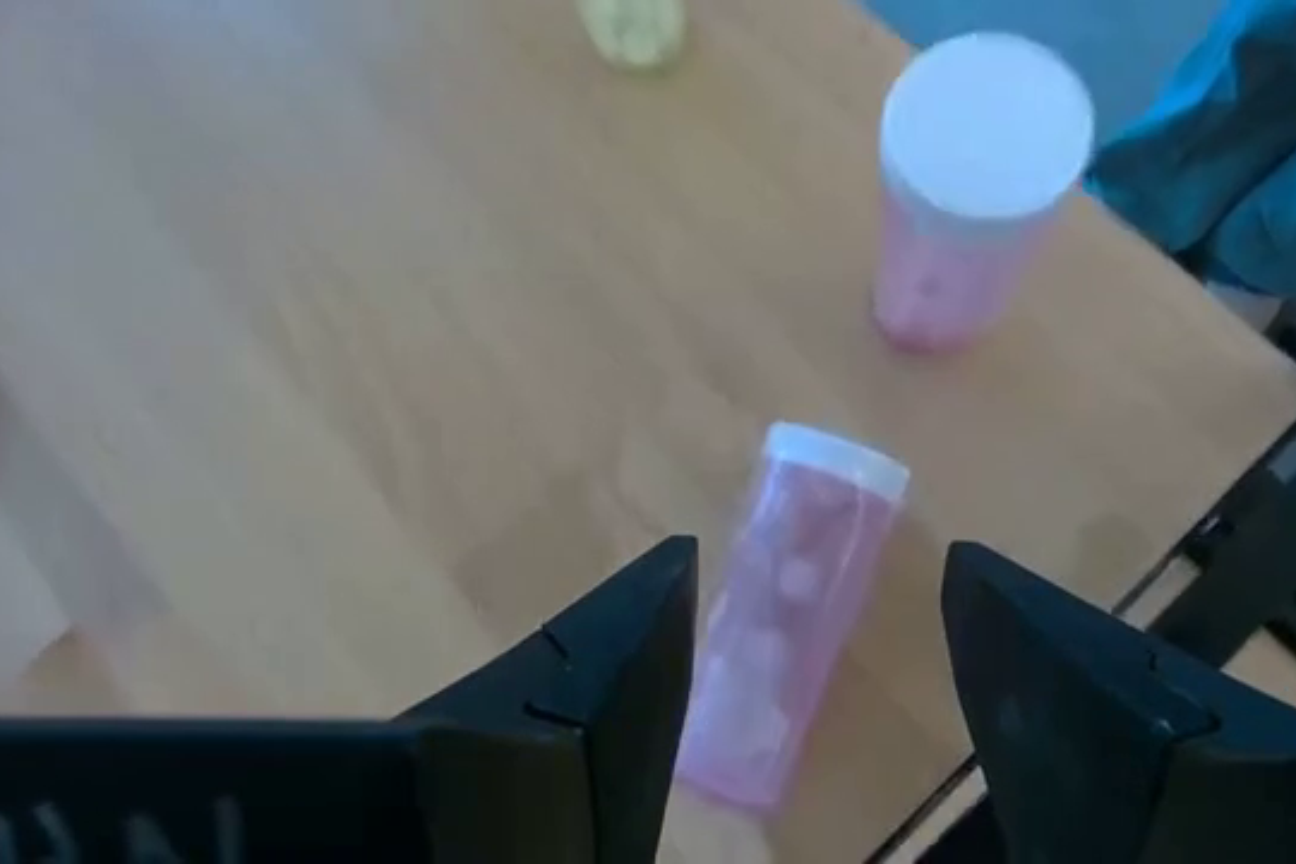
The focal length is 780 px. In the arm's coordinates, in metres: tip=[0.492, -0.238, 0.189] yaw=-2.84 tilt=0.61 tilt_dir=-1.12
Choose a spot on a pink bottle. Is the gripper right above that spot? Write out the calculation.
Pink bottle: at (793, 603)
Spot straight below the gripper: (829, 590)
Error right in the picture ≈ -0.007 m
Error up in the picture ≈ -0.002 m
Picture right, in the arm's axes = (cos(yaw), sin(yaw)) = (cos(-2.84), sin(-2.84)) = (-0.955, -0.297)
Picture up, in the arm's axes = (-sin(yaw), cos(yaw)) = (0.297, -0.955)
Move = error right × picture right + error up × picture up = -0.007 × (-0.955, -0.297) + (-0.002) × (0.297, -0.955) = (0.006, 0.004) m
Target = tip + move = (0.492, -0.238) + (0.006, 0.004) = (0.498, -0.234) m
Distance to move = √(0.006² + 0.004²) = 0.007 m
Lined up (within 0.02 m)? 0.007 < 0.02, so yes
